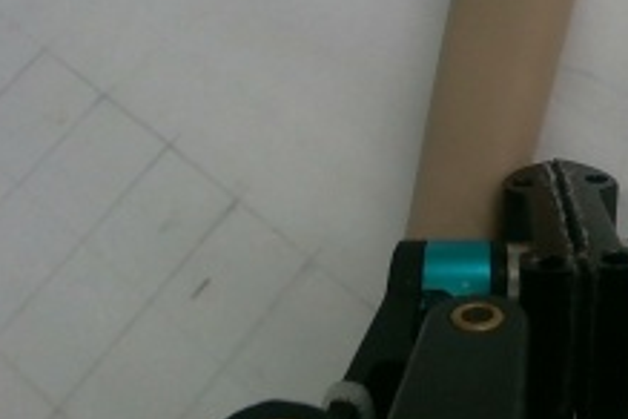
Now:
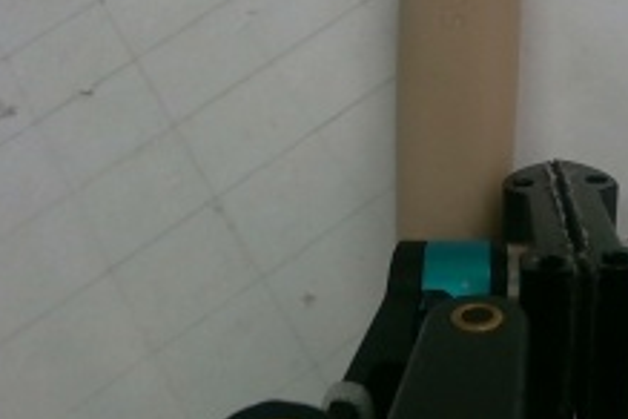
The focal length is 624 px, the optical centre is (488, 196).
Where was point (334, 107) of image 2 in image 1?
out of view
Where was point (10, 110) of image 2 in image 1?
out of view
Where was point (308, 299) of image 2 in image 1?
out of view
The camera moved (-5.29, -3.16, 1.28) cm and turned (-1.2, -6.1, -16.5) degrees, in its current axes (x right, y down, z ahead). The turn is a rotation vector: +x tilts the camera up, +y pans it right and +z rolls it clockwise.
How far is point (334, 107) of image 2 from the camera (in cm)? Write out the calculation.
In image 1: out of view, so can't triangulate
Estimated depth ≈ 12.2 cm
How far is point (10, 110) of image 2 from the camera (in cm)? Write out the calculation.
In image 1: out of view, so can't triangulate
Estimated depth ≈ 12.9 cm
